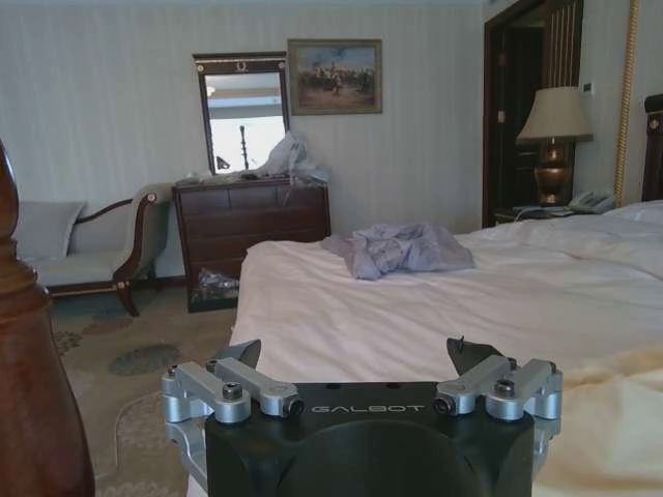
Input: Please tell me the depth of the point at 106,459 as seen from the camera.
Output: about 4.6 feet
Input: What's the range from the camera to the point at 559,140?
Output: about 8.2 feet
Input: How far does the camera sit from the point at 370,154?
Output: about 12.0 feet
